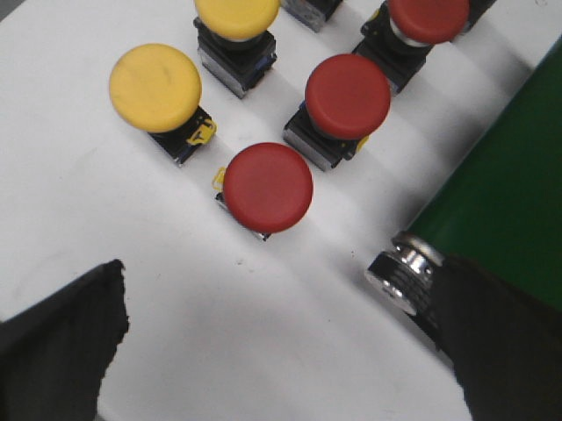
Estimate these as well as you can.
<question>How far away does the spot at [333, 135] sit from the point where this was shot? In centimetres, please. Format: JSON</question>
<answer>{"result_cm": 19.0}</answer>
<question>The spot at [294, 174]: less than 23 centimeters from camera? Format: JSON</question>
<answer>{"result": true}</answer>
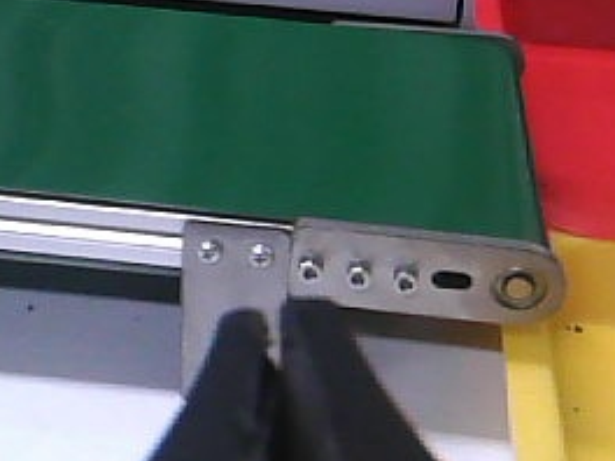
<question>How far away does the spot at [82, 8] sit from the point where this was shot? In centimetres, please. Format: JSON</question>
<answer>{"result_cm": 47.1}</answer>
<question>The spot at [264, 110]: less than 20 centimeters from camera? Format: JSON</question>
<answer>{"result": false}</answer>
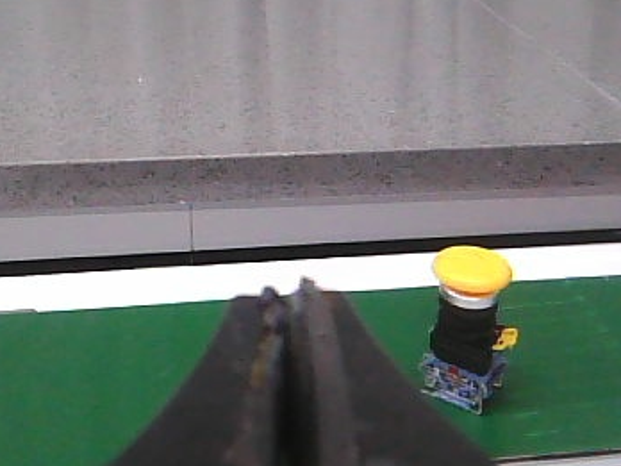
<question>How far away does the spot at [389, 265] sit from the point where this was shot? In centimetres, please. Format: JSON</question>
<answer>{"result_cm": 70.0}</answer>
<question>The spot at [620, 134]: less than 100 centimeters from camera? Format: JSON</question>
<answer>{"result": true}</answer>
